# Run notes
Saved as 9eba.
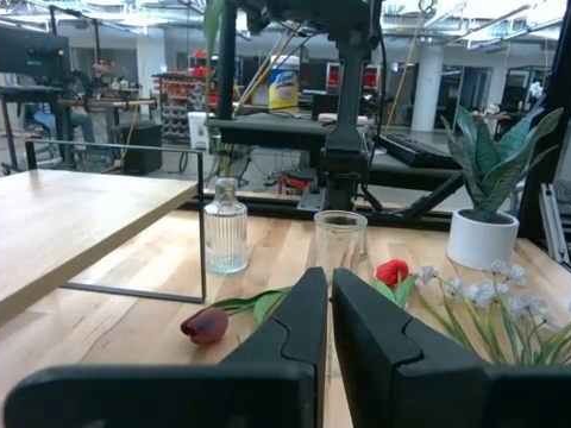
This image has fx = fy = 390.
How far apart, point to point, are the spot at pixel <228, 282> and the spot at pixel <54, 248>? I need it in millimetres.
280 mm

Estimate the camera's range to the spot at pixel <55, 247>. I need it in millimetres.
249 mm

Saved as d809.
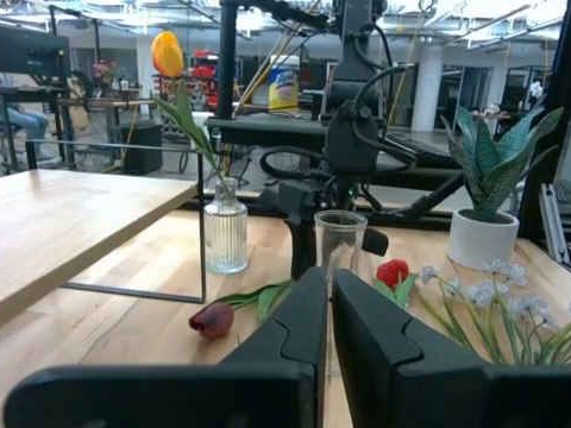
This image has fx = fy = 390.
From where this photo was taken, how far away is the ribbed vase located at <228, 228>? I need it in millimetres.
515 mm

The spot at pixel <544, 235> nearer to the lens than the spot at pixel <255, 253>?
No

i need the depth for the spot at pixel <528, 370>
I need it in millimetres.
34 mm

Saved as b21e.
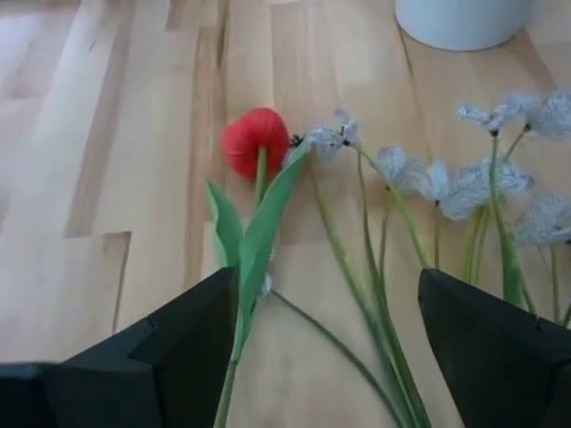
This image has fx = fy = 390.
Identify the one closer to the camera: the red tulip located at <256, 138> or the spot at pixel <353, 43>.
The red tulip located at <256, 138>

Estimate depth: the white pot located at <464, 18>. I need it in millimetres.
241 mm

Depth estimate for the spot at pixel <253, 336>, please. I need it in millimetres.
186 mm

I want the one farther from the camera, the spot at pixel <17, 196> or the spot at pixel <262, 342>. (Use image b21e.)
The spot at pixel <17, 196>

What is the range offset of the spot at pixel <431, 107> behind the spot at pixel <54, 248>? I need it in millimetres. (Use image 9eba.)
3232 mm

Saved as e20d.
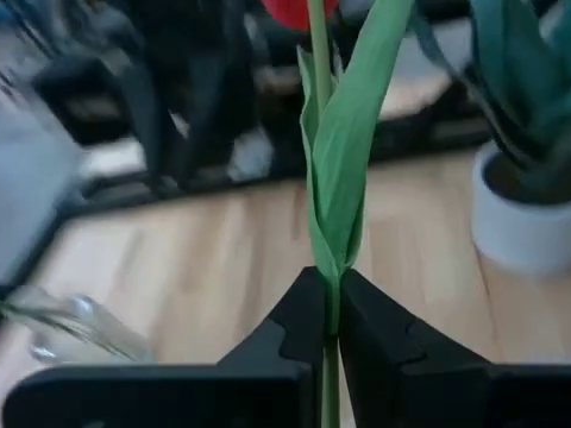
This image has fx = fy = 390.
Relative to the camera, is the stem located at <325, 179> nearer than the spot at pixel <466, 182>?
Yes

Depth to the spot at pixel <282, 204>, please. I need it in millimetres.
470 mm

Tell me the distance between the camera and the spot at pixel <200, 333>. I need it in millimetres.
376 mm

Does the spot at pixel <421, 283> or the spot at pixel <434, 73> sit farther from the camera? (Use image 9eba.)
The spot at pixel <434, 73>

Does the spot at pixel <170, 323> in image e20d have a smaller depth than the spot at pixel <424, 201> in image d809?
Yes

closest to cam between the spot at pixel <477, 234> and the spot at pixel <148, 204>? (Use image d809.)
The spot at pixel <148, 204>

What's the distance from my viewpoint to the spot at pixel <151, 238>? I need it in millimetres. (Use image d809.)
641 mm

